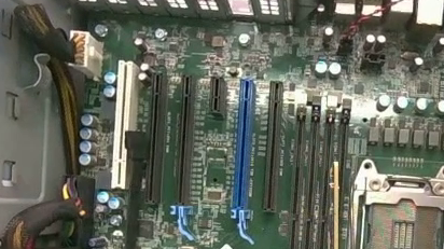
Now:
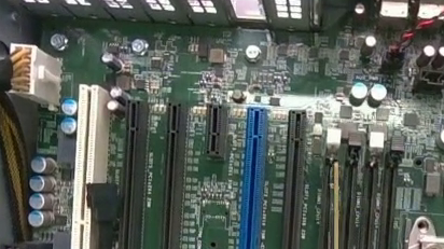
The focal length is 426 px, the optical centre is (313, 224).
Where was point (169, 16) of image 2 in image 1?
[183, 12]
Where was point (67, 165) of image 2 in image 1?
[107, 121]
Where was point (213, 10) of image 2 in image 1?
[216, 8]
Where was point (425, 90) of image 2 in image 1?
[369, 67]
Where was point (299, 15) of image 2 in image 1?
[277, 12]
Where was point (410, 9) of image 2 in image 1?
[356, 8]
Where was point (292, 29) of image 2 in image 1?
[273, 22]
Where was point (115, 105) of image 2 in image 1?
[144, 76]
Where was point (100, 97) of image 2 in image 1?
[133, 70]
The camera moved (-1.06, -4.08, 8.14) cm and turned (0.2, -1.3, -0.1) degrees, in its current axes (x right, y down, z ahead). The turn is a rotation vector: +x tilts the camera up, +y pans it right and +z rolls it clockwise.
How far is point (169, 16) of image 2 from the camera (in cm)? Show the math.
Match in image 1: (183, 12)
Lens distortion: small
Corrected for the turn = (183, 12) rotated by (-0.2, 1.3, 0.1) degrees = (194, 15)
Parallax in x = 194 - 169 = 25 px
Pixels from centre = 194 - 313 = -119 px
Depth = (focal length * move right - pixels from centre * move ahead) / parallax = (426 * (-1.06) - (-119) * 8.14) / 25 = (-451.56 - (-968.66)) / 25 = 517.1 / 25 = 20.7 cm
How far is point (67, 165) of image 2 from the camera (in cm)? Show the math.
Match in image 1: (107, 121)
Lens distortion: small
Corrected for the turn = (107, 121) rotated by (-0.2, 1.3, 0.1) degrees = (119, 123)
Parallax in x = 119 - 67 = 52 px
Pixels from centre = 119 - 313 = -194 px
Depth = (focal length * move right - pixels from centre * move ahead) / parallax = (426 * (-1.06) - (-194) * 8.14) / 52 = (-451.56 - (-1579.16)) / 52 = 1127.6 / 52 = 21.7 cm
